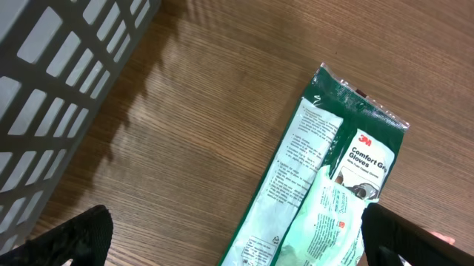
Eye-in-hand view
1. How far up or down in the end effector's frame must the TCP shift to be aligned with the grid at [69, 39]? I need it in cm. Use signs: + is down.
-6.1
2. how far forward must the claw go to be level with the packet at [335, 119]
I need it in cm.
17.9
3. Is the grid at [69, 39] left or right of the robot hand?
left
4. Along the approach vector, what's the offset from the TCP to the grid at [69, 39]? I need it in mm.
73
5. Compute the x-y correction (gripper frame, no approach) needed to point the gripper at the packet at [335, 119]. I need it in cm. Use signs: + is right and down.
[+11.0, +3.2]
